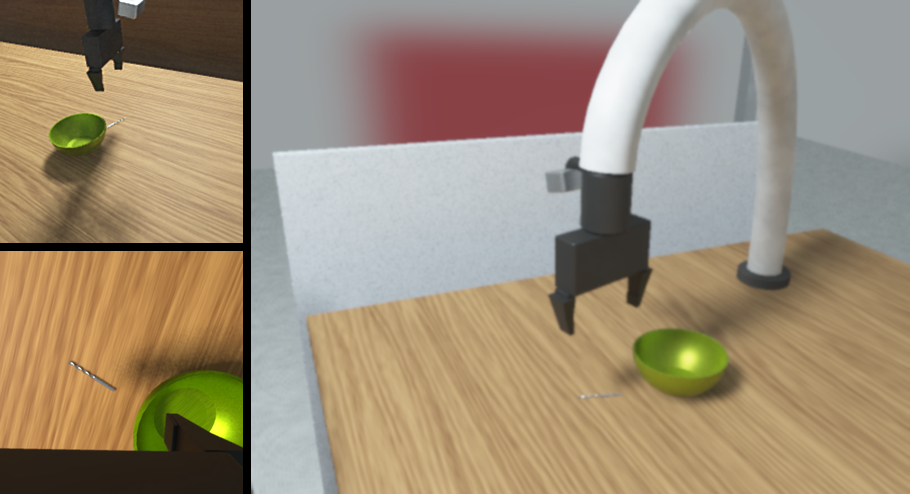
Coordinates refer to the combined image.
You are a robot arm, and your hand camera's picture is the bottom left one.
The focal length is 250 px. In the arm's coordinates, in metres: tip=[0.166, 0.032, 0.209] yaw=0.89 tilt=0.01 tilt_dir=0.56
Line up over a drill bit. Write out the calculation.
Drill bit: pixel (93, 376)
Where the gripper would land: (87, 376)
Error right in the picture ≈ 0.006 m
Error up in the picture ≈ 0.000 m
Picture right, in the arm's axes = (cos(yaw), sin(yaw)) = (cos(0.89), sin(0.89)) = (0.629, 0.777)
Picture up, in the arm's axes = (-sin(yaw), cos(yaw)) = (-0.777, 0.629)
Move = error right × picture right + error up × picture up = 0.006 × (0.629, 0.777) + 0.000 × (-0.777, 0.629) = (0.004, 0.005) m
New position = tip + move = (0.166, 0.032) + (0.004, 0.005) = (0.170, 0.037) m
Length of the move = √(0.004² + 0.005²) = 0.006 m
Lined up before moving (within 0.02 m)? 0.006 < 0.02, so yes
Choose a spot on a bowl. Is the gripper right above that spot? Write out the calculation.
Bowl: pixel (202, 407)
Where the gripper would land: (87, 376)
Error right in the picture ≈ 0.116 m
Error up in the picture ≈ -0.029 m
Picture right, in the arm's axes = (cos(yaw), sin(yaw)) = (cos(0.89), sin(0.89)) = (0.629, 0.777)
Picture up, in the arm's axes = (-sin(yaw), cos(yaw)) = (-0.777, 0.629)
Move = error right × picture right + error up × picture up = 0.116 × (0.629, 0.777) + (-0.029) × (-0.777, 0.629) = (0.095, 0.072) m
New position = tip + move = (0.166, 0.032) + (0.095, 0.072) = (0.261, 0.104) m
Length of the move = √(0.095² + 0.072²) = 0.119 m
Lined up (within 0.02 m)? 0.119 ≥ 0.02, so no
